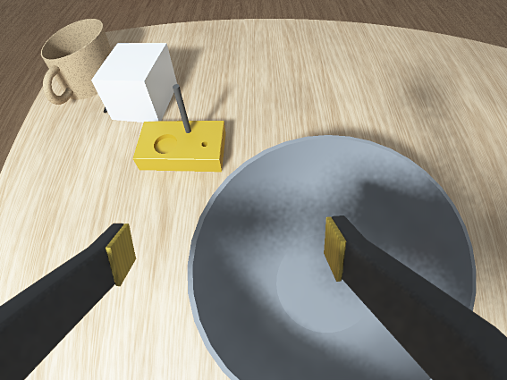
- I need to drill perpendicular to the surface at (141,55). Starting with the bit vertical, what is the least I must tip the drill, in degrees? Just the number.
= 0
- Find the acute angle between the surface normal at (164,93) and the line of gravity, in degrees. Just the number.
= 90
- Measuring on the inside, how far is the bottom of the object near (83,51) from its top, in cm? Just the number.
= 5.9
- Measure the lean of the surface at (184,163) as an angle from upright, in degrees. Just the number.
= 2
